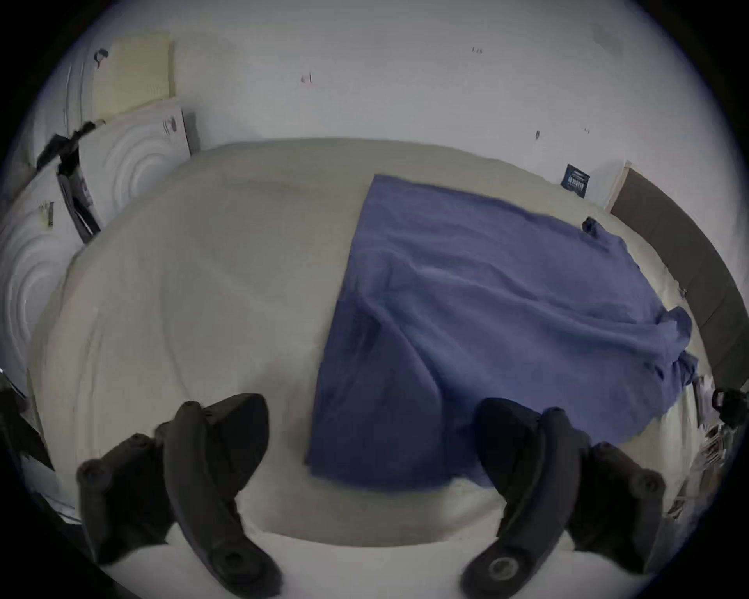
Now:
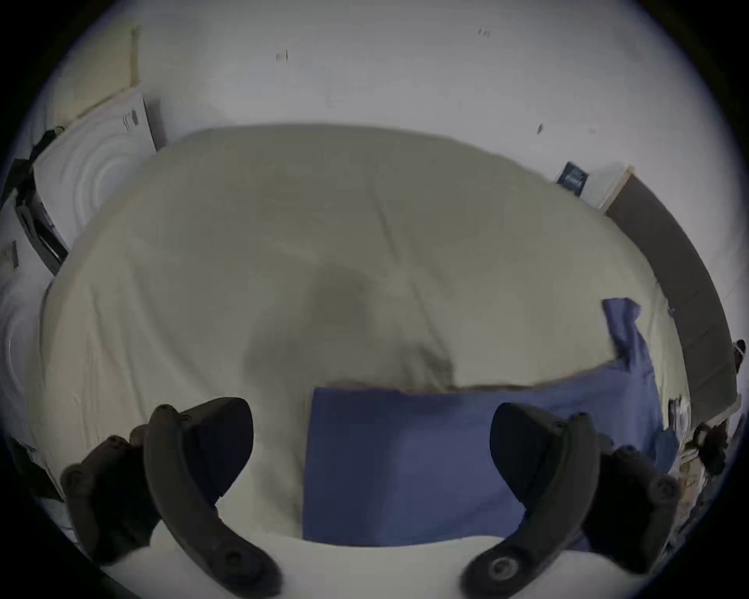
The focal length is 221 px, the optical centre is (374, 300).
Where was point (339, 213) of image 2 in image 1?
[358, 182]
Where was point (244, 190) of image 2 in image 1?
[281, 172]
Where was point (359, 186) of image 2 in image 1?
[374, 171]
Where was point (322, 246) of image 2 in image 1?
[344, 196]
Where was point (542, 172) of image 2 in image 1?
[544, 177]
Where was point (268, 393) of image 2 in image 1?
[290, 267]
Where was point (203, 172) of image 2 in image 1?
[243, 165]
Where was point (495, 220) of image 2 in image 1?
[489, 195]
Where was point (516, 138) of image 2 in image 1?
[515, 146]
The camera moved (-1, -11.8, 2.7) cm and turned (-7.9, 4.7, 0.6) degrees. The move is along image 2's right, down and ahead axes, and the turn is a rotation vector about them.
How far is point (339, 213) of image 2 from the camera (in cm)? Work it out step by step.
Same point in image 1: (358, 182)
Lens distortion: too large to triangulate
Estimated depth ≈ 25.6 cm
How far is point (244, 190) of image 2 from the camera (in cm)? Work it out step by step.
Same point in image 1: (281, 172)
Lens distortion: too large to triangulate
Estimated depth ≈ 27.1 cm
